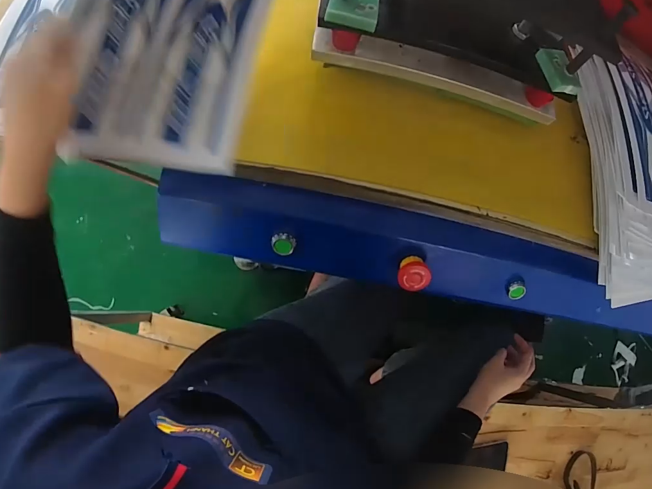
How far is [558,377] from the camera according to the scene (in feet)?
4.861

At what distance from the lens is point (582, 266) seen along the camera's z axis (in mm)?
472

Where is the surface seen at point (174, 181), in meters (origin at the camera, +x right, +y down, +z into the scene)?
(-0.171, -0.074, 0.423)

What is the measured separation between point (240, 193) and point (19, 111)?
0.256 meters

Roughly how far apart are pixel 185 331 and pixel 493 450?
91.9 cm

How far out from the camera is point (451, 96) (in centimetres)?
41.9

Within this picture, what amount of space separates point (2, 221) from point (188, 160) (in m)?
0.202

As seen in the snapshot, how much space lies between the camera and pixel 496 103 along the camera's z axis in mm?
413

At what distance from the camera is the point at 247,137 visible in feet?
1.342

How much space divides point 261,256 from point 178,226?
0.105m

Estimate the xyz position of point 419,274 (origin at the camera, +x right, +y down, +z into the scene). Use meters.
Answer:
(0.110, 0.033, 0.451)

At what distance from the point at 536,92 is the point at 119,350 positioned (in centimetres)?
73.5

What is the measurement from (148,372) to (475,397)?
0.538 m

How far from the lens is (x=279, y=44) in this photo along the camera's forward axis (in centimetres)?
41.2

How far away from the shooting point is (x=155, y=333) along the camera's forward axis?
113.7 centimetres

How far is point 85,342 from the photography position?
1.949 feet

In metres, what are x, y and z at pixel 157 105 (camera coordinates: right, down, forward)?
(-0.167, -0.146, 0.362)

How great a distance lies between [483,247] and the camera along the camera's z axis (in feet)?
1.499
